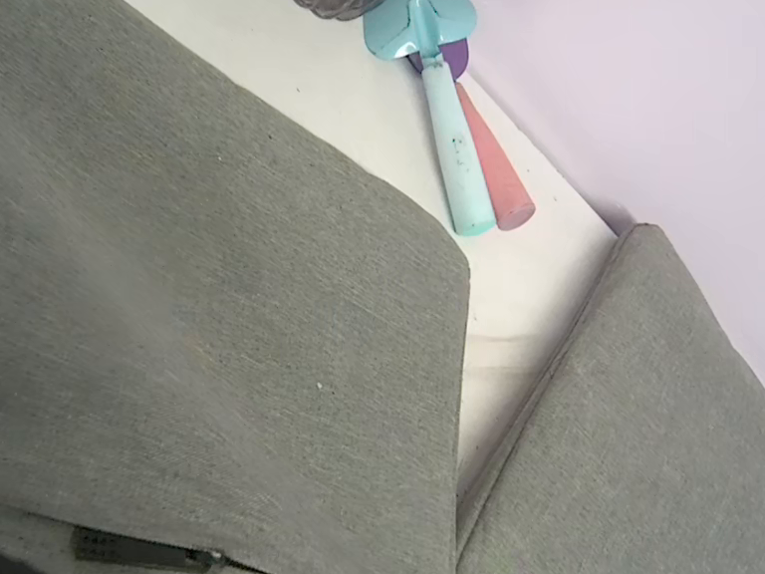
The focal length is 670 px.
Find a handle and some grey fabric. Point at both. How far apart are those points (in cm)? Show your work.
Handle: pixel (473, 218), depth ≈ 42.7 cm
Grey fabric: pixel (645, 521), depth ≈ 39.1 cm
Offset across the image ≈ 19.6 cm
Depth offset = 42.7 − 39.1 = 3.6 cm
Straight-line distance = √(offset across the image² + depth offset²) = √(19.6² + 3.6²) = 19.9 cm
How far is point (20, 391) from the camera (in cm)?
20.7
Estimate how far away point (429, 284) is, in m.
0.35
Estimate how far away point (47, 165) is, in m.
0.24
